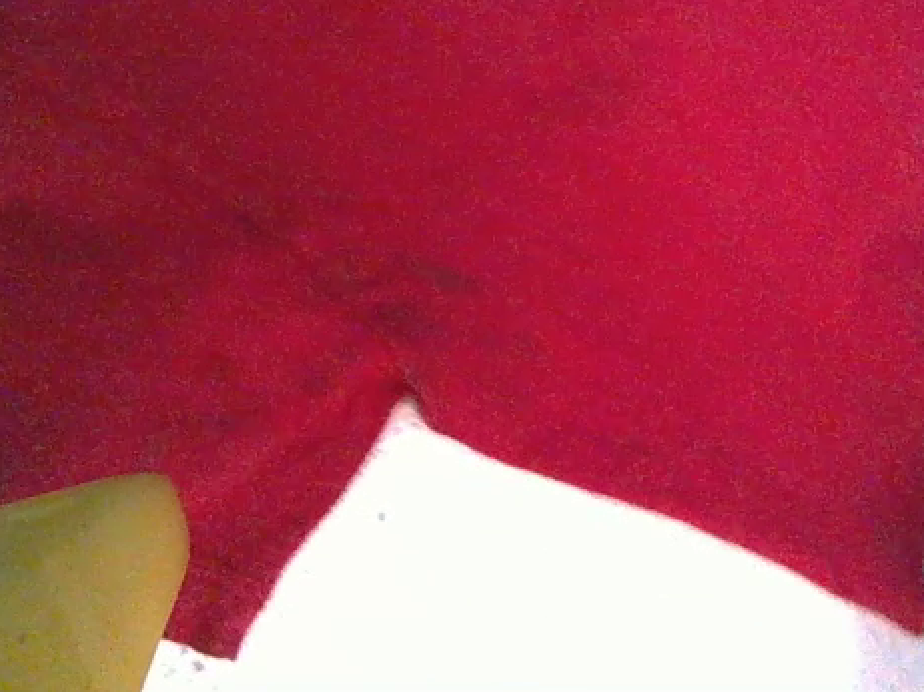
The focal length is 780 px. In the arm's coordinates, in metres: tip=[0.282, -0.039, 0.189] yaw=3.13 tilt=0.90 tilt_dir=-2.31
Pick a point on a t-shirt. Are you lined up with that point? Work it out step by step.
T-shirt: at (475, 116)
Spot straight below the gripper: (202, 422)
Gap right in the picture ≈ 0.089 m
Gap up in the picture ≈ 0.106 m
Picture right, in the arm's axes = (cos(yaw), sin(yaw)) = (cos(3.13), sin(3.13)) = (-1.000, 0.012)
Picture up, in the arm's axes = (-sin(yaw), cos(yaw)) = (-0.012, -1.000)
Move = gap right × picture right + gap up × picture up = 0.089 × (-1.000, 0.012) + 0.106 × (-0.012, -1.000) = (-0.090, -0.105) m
Goal = tip + move = (0.282, -0.039) + (-0.090, -0.105) = (0.192, -0.144) m
Length of the move = √((-0.090)² + (-0.105)²) = 0.138 m
Lined up (within 0.02 m)? 0.138 ≥ 0.02, so no
